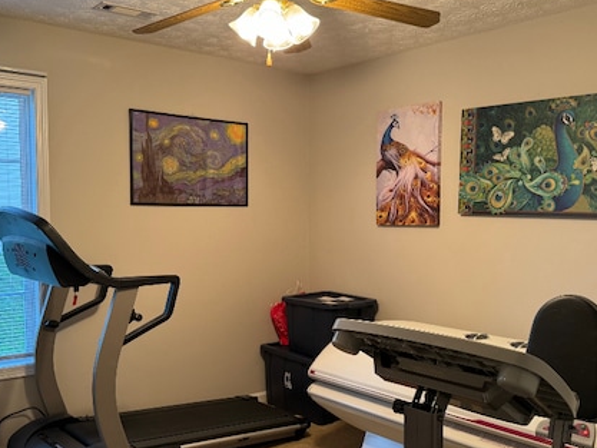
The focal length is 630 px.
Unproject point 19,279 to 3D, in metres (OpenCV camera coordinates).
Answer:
(-1.65, 0.33, 3.72)

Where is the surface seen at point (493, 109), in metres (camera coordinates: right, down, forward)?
(1.13, -0.66, 3.69)

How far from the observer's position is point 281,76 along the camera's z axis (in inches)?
188

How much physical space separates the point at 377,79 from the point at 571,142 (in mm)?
1518

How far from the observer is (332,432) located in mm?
4119

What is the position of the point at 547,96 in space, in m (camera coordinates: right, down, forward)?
(1.35, -0.69, 3.45)

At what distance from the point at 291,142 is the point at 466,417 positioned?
2678mm

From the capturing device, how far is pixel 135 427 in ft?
11.9

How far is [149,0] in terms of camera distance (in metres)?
3.26

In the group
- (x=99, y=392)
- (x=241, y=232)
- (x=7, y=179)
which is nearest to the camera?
(x=99, y=392)

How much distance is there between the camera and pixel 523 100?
3.56 meters

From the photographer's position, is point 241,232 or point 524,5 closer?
point 524,5

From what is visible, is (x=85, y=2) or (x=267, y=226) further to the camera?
(x=267, y=226)

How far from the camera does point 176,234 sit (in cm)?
425

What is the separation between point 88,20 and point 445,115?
7.17ft

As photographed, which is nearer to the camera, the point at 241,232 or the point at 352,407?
the point at 352,407

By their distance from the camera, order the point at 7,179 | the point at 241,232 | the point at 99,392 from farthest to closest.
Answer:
the point at 241,232
the point at 7,179
the point at 99,392

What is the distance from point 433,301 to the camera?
4054 millimetres

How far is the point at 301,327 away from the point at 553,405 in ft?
9.85

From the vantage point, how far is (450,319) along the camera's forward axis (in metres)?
3.94

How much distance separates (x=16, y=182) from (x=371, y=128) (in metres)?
2.33

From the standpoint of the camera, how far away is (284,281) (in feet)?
15.9

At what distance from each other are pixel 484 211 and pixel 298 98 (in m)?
1.83
